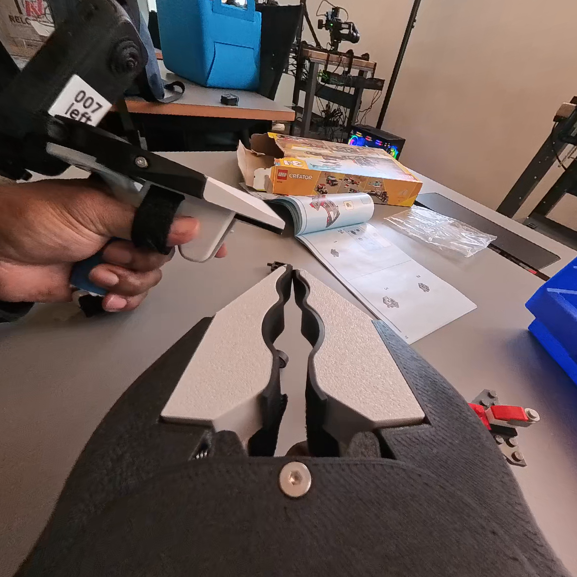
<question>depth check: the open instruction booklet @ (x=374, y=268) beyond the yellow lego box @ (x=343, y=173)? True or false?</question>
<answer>false</answer>
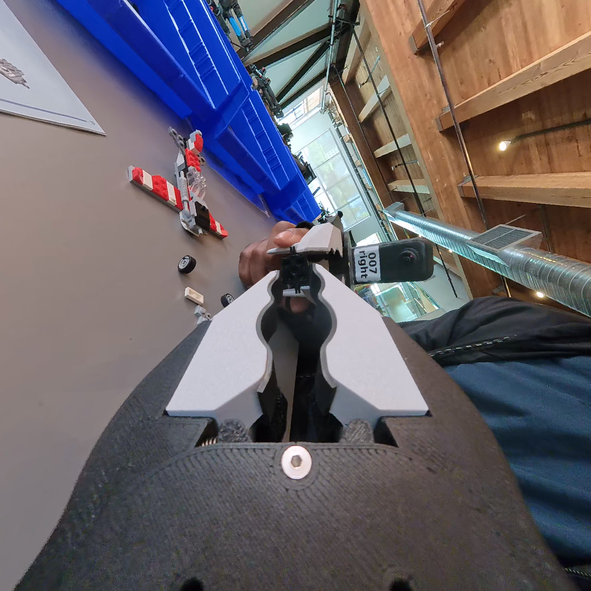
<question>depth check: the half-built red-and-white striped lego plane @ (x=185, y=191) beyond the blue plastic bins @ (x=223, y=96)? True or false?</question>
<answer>false</answer>
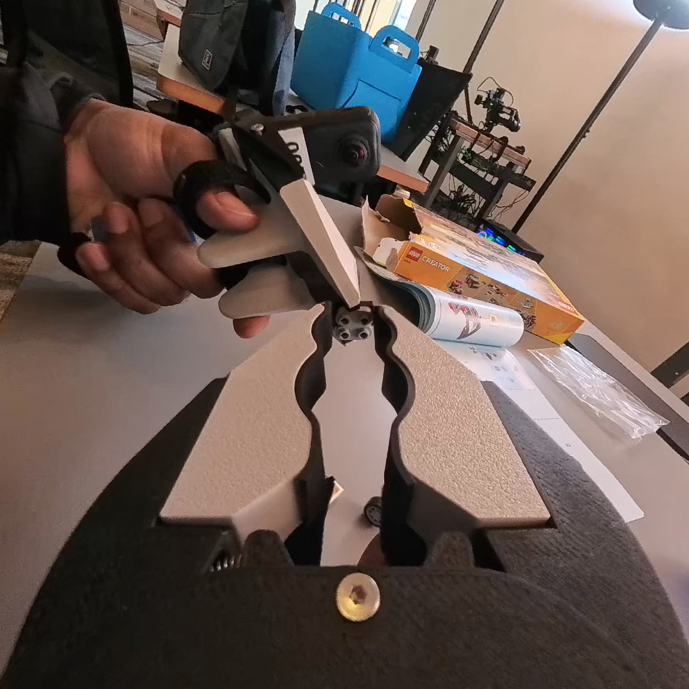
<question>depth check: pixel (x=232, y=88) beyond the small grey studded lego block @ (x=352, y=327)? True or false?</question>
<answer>true</answer>
